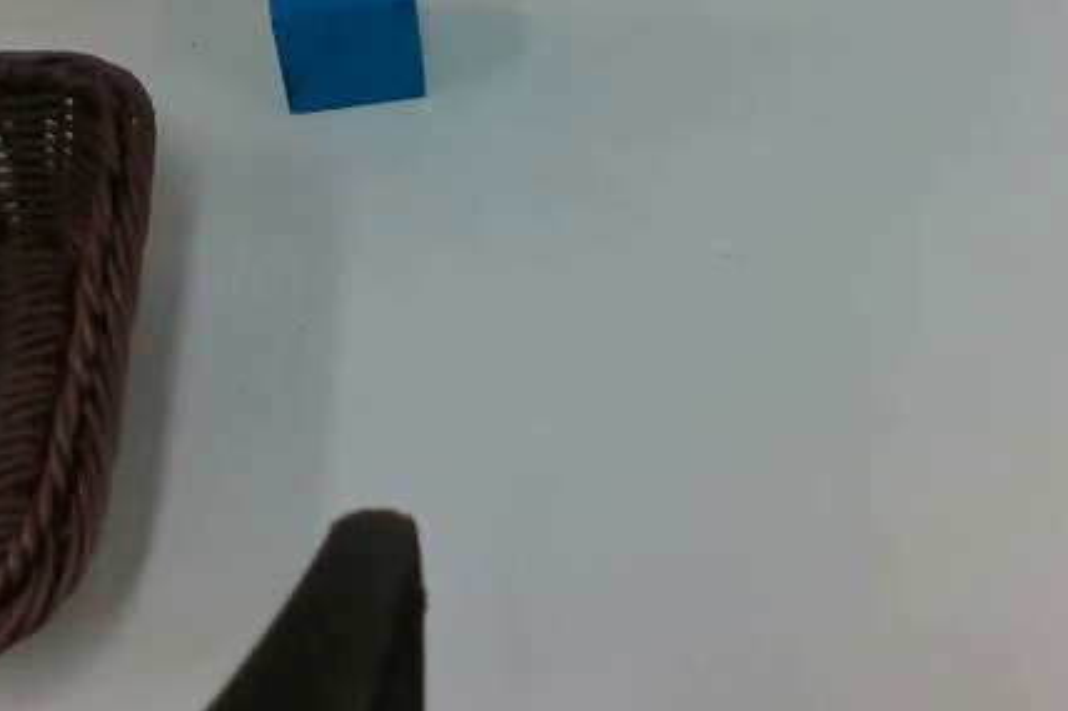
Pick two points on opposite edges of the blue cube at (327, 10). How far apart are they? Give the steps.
Physical size ≈ 4.8 cm
Opposite edges: (270, 18), (414, 0)
Size in the image = √((414 - 270)² + (18 - 0)²) = 145 px
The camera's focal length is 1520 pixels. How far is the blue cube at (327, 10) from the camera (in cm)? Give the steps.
Distance = focal length × physical size / size in the image = 1520 × 4.8 / 145 = 50.3 cm
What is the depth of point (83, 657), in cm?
40.9
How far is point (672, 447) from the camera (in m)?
0.442
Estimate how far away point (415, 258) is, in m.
0.492
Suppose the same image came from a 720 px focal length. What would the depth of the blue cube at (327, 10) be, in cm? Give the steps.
Distance = focal length × physical size / size in the image = 720 × 4.8 / 145 = 23.8 cm
